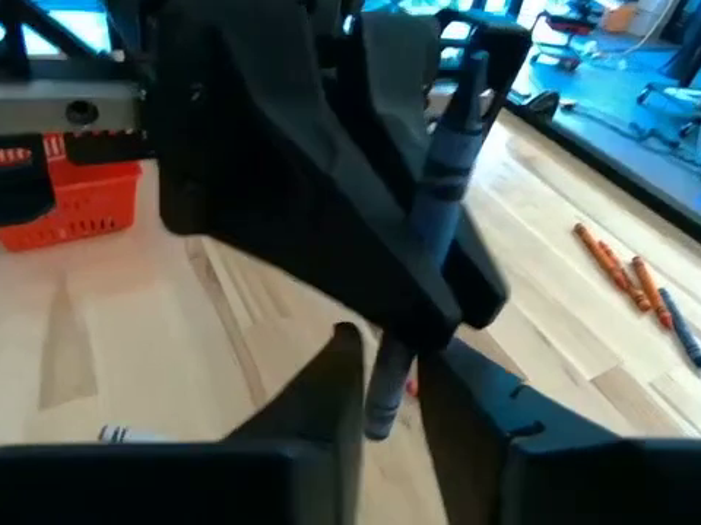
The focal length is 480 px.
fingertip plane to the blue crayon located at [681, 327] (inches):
10.3
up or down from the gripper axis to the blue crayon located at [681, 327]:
down
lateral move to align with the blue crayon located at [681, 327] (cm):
27.2 to the right
